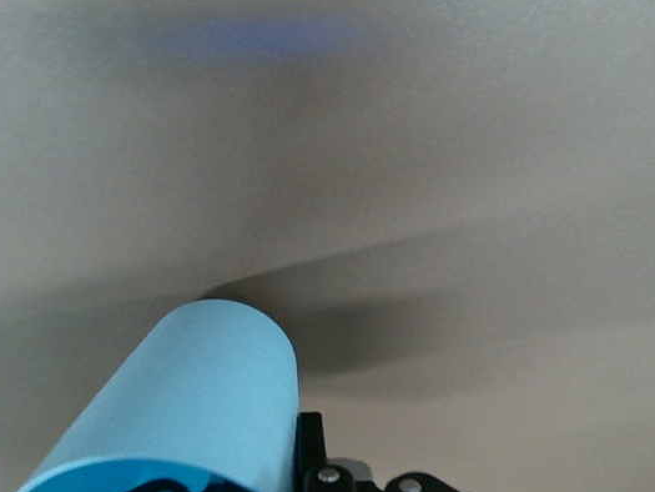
The direct distance between pixel column 585, row 257 and the cup at pixel column 189, row 408 works out to 143mm.
The distance between the lens and the cup at pixel column 189, row 408 is 124mm.
Pixel column 374, row 129 lies at roughly 154mm from the camera.
In camera coordinates, pixel column 40, row 205 has a depth of 171mm.
